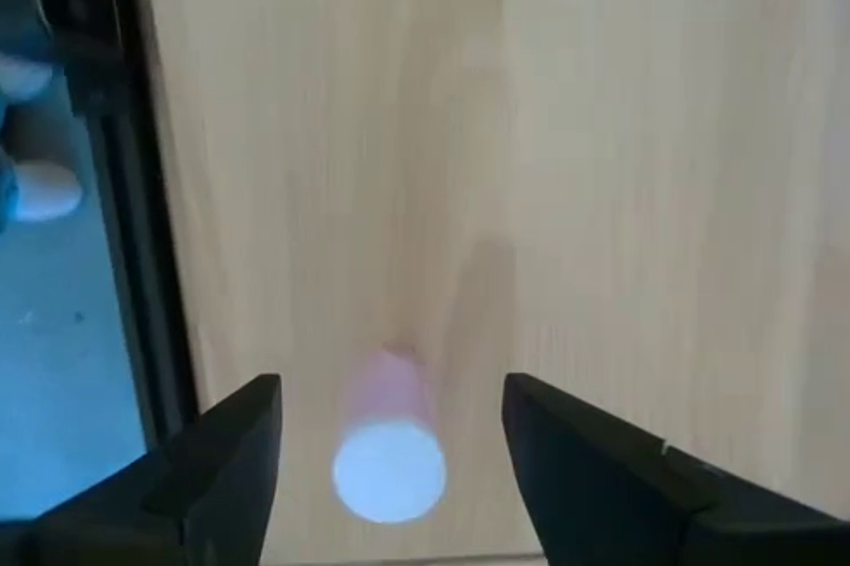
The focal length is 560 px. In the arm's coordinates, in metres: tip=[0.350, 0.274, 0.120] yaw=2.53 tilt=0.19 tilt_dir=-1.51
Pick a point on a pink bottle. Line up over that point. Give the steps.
Pink bottle: at (389, 446)
Spot straight below the gripper: (411, 308)
Gap right in the image ≈ -0.003 m
Gap up in the image ≈ -0.020 m
Image right, in the arm's axes = (cos(yaw), sin(yaw)) = (cos(2.53), sin(2.53)) = (-0.819, 0.574)
Image up, in the arm's axes = (-sin(yaw), cos(yaw)) = (-0.574, -0.819)
Move = gap right × image right + gap up × image up = -0.003 × (-0.819, 0.574) + (-0.020) × (-0.574, -0.819) = (0.014, 0.015) m
Target = tip + move = (0.350, 0.274) + (0.014, 0.015) = (0.364, 0.289) m
Distance to move = √(0.014² + 0.015²) = 0.021 m
Lined up before the move (within 0.02 m)? 0.021 ≥ 0.02, so no
